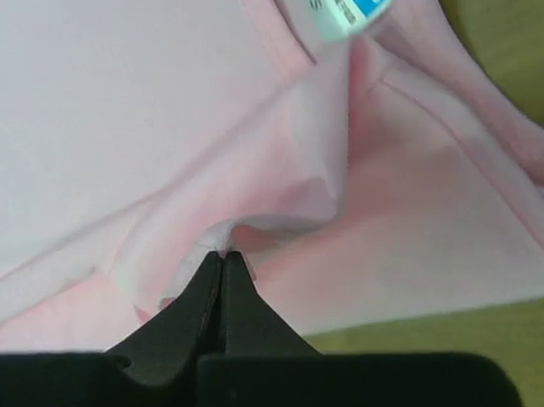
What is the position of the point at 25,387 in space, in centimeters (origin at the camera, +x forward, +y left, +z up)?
(3.3, 1.6, -1.2)

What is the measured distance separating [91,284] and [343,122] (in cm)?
19.3

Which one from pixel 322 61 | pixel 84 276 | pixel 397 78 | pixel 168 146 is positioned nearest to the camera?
pixel 397 78

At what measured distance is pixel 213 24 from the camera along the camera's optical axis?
0.20 metres

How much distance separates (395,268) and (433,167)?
3.9 centimetres

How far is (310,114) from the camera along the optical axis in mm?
164

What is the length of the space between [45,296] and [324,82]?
0.808ft

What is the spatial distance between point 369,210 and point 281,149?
1.39 inches

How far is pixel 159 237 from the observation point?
22.5 cm

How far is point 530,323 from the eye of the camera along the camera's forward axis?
0.19m

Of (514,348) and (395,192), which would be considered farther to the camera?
(514,348)

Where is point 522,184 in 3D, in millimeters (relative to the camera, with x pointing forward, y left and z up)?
(154, -72, 6)

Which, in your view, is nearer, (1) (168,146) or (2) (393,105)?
(2) (393,105)

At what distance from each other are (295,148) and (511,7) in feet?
0.24

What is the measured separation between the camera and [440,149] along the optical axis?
158 mm

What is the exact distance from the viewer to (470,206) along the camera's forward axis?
161 mm

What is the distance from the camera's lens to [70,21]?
234mm

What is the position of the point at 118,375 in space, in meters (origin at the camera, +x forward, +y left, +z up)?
(0.041, 0.012, -0.014)

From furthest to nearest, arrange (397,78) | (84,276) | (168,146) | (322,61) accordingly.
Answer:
(84,276), (168,146), (322,61), (397,78)

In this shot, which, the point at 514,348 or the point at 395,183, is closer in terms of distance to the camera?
the point at 395,183

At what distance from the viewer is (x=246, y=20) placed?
192mm

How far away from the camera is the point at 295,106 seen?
0.17 meters

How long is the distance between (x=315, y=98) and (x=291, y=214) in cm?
3.9
